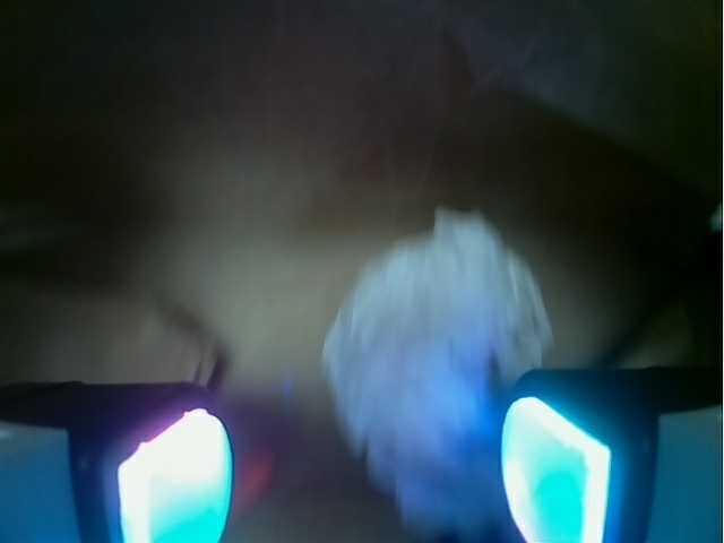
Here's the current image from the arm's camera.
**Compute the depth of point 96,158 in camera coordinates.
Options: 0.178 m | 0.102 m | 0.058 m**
0.102 m

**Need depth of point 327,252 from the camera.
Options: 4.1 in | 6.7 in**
4.1 in

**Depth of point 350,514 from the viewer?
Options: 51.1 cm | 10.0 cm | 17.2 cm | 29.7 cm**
10.0 cm

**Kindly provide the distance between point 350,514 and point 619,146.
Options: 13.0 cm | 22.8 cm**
13.0 cm

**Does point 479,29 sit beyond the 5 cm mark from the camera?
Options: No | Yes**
Yes

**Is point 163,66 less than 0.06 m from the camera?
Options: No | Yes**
No

